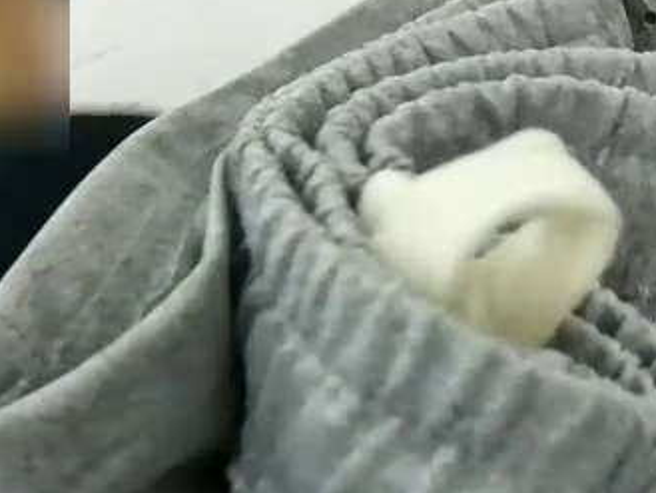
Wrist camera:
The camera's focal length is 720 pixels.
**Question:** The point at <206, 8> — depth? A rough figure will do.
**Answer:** 188 cm.

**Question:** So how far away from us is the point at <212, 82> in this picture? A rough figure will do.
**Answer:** 199 cm.

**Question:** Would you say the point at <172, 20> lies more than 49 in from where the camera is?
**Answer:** Yes.

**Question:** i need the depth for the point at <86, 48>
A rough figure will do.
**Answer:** 208 cm.

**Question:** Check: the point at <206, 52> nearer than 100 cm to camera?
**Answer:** No.

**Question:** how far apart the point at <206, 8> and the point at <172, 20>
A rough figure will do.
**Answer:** 12 cm.

